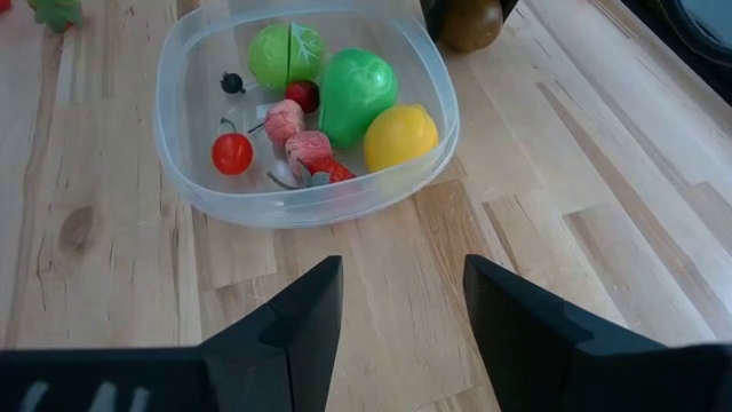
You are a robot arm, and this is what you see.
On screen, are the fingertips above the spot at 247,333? Yes.
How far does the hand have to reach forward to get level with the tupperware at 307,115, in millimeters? 164 millimeters.
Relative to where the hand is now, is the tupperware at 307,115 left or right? Left.
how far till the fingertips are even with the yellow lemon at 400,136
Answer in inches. 4.7 inches.
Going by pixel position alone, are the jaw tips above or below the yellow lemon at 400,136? Below.
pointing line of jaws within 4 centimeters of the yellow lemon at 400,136 Yes.
